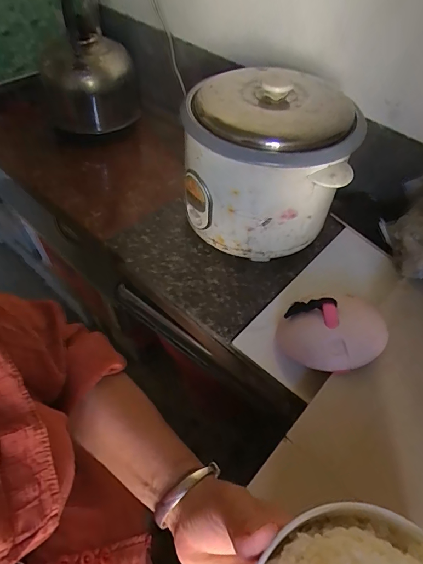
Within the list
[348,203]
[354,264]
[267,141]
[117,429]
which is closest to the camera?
[117,429]

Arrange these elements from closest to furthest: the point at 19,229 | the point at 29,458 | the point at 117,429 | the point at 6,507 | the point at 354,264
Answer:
the point at 6,507 → the point at 29,458 → the point at 117,429 → the point at 354,264 → the point at 19,229

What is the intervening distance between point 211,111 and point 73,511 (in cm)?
63.9

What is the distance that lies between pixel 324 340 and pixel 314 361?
35 millimetres

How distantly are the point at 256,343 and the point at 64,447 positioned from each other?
2.048ft

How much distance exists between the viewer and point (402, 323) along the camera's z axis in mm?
603

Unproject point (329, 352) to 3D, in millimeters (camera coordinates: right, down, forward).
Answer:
(170, 102, 528)

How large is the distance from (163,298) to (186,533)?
455 mm

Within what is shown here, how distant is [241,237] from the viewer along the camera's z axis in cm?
65.6

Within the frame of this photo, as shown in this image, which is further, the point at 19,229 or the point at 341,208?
the point at 19,229

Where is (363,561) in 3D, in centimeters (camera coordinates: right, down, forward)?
(6.3, 11.6, 15.2)

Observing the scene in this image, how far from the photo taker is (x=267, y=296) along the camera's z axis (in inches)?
25.93

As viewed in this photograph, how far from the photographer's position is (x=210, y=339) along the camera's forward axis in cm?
65.0

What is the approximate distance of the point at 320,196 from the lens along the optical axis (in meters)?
0.605

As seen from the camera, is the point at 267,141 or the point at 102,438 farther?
the point at 267,141

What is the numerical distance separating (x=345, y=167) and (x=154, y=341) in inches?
33.83

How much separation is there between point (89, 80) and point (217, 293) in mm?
663

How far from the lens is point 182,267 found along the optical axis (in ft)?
2.291

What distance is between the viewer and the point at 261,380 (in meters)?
0.595

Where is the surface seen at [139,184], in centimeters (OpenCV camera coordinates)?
(-17.1, -23.2, 87.0)

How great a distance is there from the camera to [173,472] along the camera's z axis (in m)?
0.263

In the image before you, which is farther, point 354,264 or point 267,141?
point 354,264

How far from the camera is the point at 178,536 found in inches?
9.49
